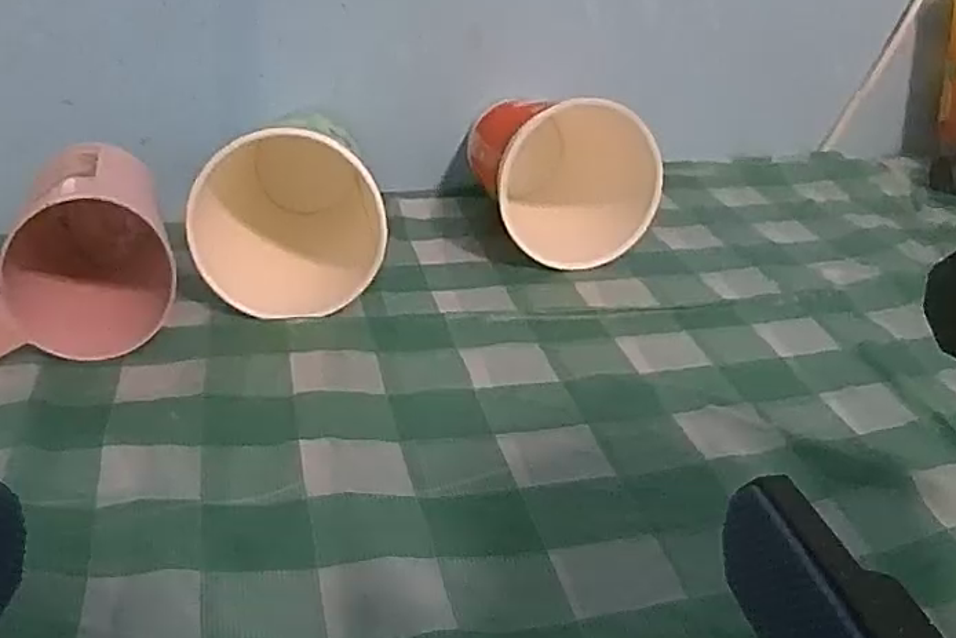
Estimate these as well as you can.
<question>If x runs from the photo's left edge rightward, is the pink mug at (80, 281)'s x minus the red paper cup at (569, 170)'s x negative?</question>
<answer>yes</answer>
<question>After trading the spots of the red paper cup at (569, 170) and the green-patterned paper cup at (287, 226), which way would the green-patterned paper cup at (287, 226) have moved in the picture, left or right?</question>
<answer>right</answer>
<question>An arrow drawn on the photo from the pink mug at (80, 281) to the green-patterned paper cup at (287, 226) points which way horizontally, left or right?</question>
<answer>right</answer>
